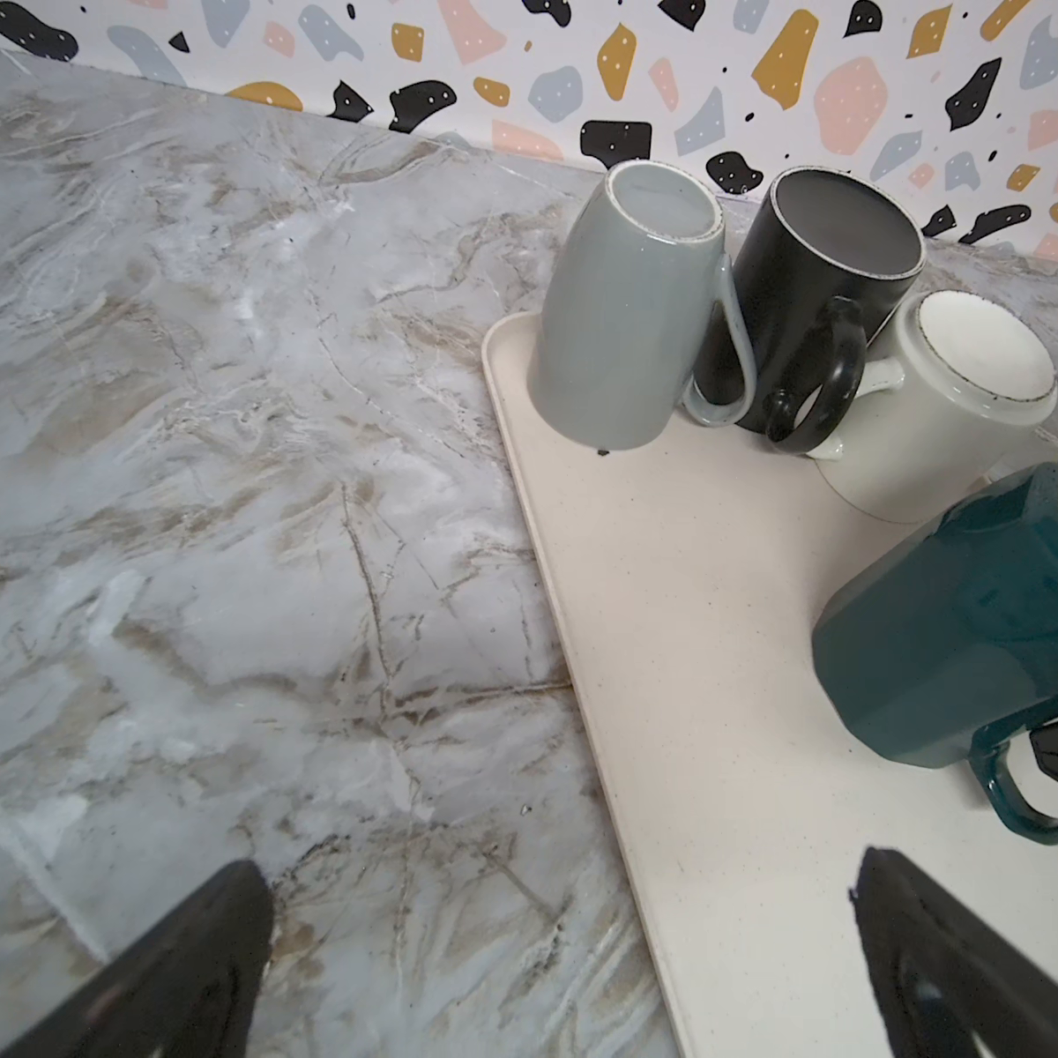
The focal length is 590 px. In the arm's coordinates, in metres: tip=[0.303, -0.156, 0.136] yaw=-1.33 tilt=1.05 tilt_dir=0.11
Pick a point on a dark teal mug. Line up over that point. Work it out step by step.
Dark teal mug: at (1004, 606)
Going straight down, the gripper lands at: (489, 920)
Offset right in the picture ≈ 0.144 m
Offset up in the picture ≈ 0.076 m
Picture right, in the arm's axes = (cos(yaw), sin(yaw)) = (cos(-1.33), sin(-1.33)) = (0.238, -0.971)
Picture up, in the arm's axes = (-sin(yaw), cos(yaw)) = (0.971, 0.238)
Move = offset right × picture right + offset up × picture up = 0.144 × (0.238, -0.971) + 0.076 × (0.971, 0.238) = (0.108, -0.122) m
Goal = tip + move = (0.303, -0.156) + (0.108, -0.122) = (0.411, -0.278) m
Distance to move = √(0.108² + (-0.122)²) = 0.163 m
Lined up before moving (within 0.02 m)? 0.163 ≥ 0.02, so no
